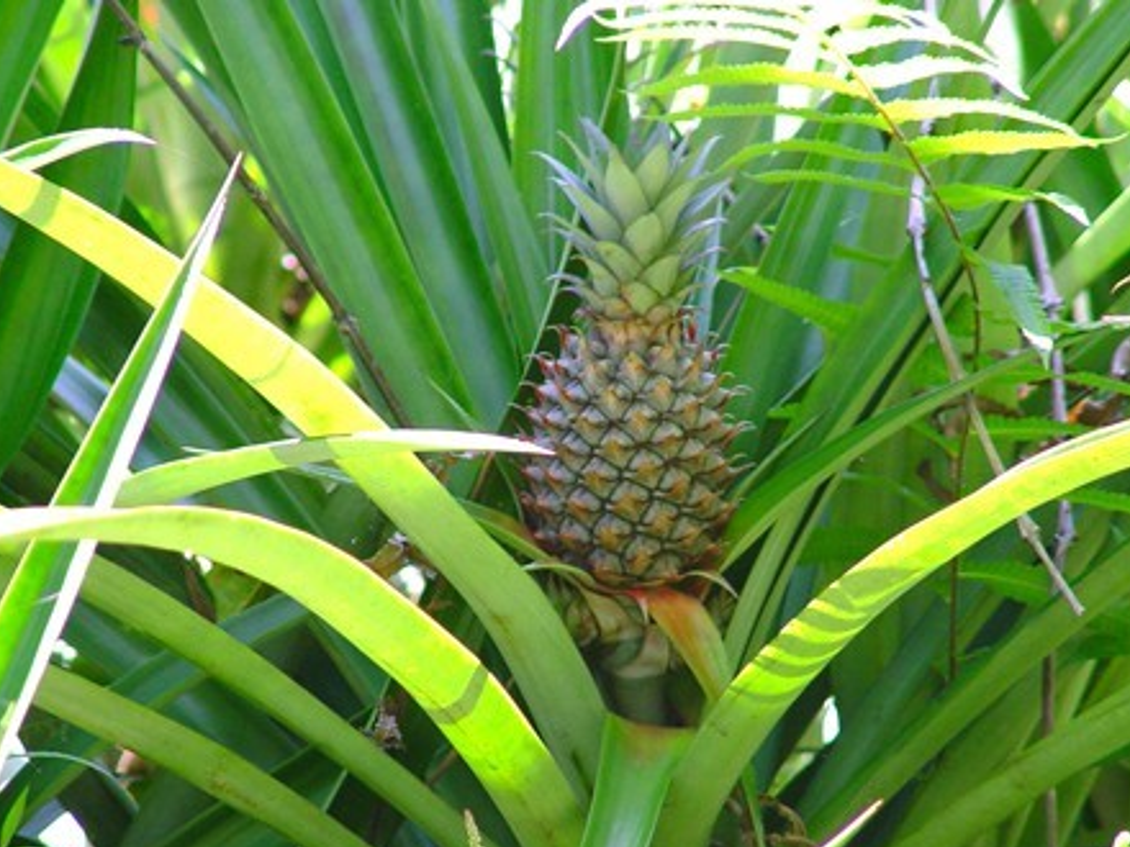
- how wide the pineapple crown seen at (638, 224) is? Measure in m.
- About 0.08 m
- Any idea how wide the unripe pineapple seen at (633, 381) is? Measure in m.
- About 0.10 m
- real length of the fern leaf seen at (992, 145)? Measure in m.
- About 0.09 m
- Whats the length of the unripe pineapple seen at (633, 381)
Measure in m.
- About 0.25 m
